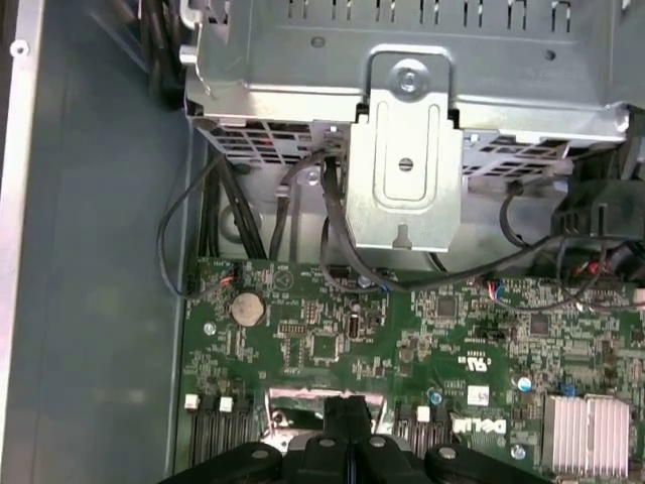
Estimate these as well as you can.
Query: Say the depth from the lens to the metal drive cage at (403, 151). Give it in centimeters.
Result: Around 16.9 cm.
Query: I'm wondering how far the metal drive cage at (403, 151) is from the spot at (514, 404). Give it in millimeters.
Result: Estimated: 178 mm.
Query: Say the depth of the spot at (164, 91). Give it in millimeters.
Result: 188 mm.
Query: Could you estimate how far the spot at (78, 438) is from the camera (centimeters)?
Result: Around 15.0 cm.
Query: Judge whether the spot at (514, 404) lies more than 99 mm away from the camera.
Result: yes
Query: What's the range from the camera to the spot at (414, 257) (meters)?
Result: It's roughly 0.262 m from the lens.
